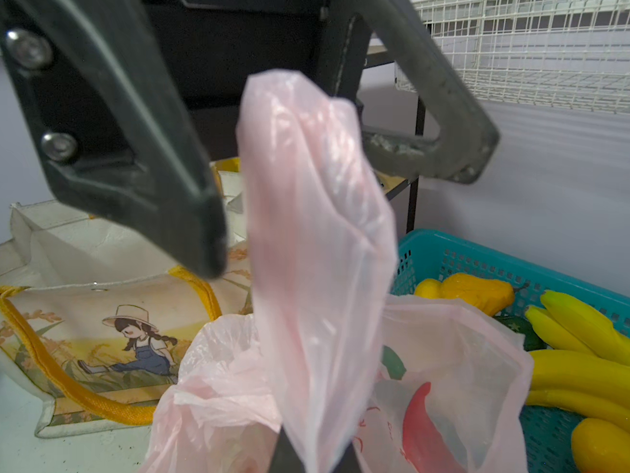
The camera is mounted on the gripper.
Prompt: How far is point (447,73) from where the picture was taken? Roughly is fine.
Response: 3 in

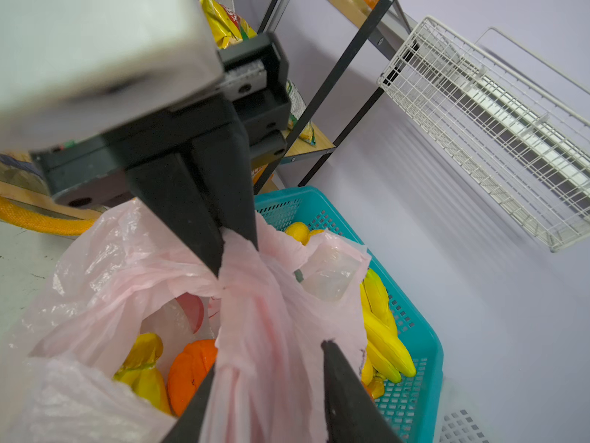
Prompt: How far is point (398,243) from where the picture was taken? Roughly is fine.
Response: 20 in

